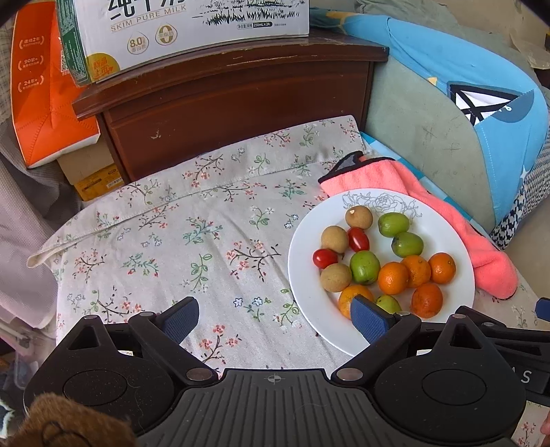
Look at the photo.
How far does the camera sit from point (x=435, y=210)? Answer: About 27.6 centimeters
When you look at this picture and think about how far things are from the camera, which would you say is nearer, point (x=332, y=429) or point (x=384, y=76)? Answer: Point (x=332, y=429)
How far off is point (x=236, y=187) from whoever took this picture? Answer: About 35.1 centimeters
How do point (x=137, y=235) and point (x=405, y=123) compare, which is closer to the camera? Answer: Point (x=137, y=235)
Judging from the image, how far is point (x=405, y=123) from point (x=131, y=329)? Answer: About 47.2 centimeters
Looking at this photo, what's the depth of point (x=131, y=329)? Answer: About 8.1 centimeters
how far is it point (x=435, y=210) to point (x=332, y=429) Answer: About 30.9 centimeters
